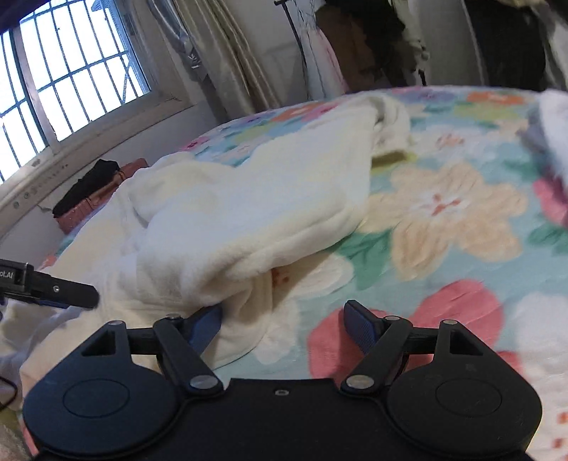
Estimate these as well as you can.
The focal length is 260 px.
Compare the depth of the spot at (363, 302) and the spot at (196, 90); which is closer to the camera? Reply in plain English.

In the depth comparison of the spot at (363, 302) and the spot at (196, 90), the closer one is the spot at (363, 302).

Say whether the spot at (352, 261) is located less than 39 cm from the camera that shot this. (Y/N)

Y

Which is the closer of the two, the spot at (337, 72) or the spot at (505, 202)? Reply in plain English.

Looking at the spot at (337, 72) and the spot at (505, 202), what sits nearer the lens is the spot at (505, 202).

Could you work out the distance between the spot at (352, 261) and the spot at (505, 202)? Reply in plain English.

A straight line from the spot at (352, 261) to the spot at (505, 202) would be 15.7 cm long.

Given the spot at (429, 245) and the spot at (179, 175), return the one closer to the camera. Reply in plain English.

Looking at the spot at (429, 245) and the spot at (179, 175), what sits nearer the lens is the spot at (429, 245).

